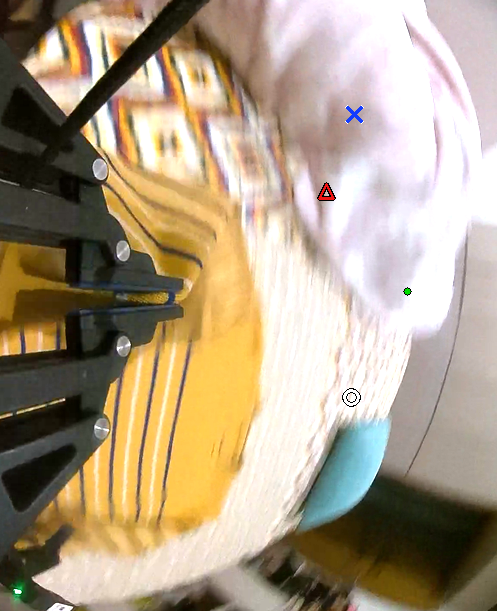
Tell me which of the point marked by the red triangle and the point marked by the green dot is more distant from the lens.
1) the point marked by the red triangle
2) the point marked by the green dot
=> 2
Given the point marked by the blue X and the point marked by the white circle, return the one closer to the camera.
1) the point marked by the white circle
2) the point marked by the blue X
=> 2
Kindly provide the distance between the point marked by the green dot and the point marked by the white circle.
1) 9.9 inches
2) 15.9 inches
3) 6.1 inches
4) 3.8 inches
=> 2
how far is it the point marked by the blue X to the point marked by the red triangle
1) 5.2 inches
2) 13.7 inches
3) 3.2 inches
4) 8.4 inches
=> 1
